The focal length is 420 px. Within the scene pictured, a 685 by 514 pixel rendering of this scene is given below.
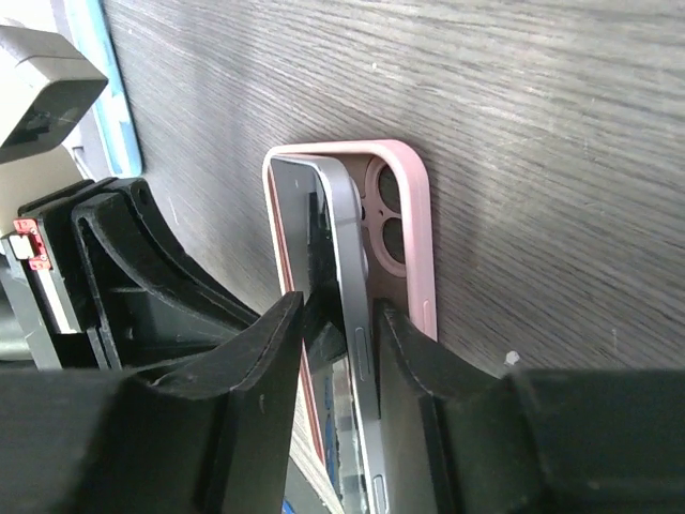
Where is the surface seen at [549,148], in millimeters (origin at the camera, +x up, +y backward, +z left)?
(25, -95, -47)

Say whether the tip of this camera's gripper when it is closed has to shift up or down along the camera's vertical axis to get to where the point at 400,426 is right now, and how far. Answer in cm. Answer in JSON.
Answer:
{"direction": "down", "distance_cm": 1.8}

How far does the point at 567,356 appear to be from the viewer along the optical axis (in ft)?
0.348

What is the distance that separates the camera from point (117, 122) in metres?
0.336

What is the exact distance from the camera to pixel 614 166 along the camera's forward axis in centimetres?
8.6

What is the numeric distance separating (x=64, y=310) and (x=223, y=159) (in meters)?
0.109

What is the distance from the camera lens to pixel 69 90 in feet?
0.492

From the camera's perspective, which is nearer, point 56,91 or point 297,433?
point 56,91

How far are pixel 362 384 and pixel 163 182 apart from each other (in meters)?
0.257

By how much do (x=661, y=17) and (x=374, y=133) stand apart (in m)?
0.078

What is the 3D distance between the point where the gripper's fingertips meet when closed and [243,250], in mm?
111

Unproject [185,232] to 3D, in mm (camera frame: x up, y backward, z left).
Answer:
(18, -314, 119)

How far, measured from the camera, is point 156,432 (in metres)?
0.044

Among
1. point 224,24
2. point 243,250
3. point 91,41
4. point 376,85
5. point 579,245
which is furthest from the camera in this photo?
point 91,41

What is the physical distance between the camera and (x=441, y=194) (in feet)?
0.401

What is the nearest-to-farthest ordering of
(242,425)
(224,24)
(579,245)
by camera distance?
(242,425), (579,245), (224,24)

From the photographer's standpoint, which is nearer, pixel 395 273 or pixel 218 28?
pixel 395 273

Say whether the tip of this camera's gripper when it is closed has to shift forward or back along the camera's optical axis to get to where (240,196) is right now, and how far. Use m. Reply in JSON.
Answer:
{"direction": "forward", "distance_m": 0.076}

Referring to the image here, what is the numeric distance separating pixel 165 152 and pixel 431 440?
29.6 cm

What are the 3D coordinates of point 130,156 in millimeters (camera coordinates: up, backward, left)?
(81, -340, 175)

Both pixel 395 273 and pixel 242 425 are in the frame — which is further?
pixel 395 273

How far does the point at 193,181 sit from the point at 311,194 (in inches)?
5.92

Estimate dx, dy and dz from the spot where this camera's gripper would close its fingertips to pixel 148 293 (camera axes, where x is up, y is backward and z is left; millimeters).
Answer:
(2, -33, 83)

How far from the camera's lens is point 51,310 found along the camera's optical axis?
0.526 ft

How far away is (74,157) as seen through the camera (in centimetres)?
62.4

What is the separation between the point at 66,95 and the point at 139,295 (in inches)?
3.25

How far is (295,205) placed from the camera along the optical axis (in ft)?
0.541
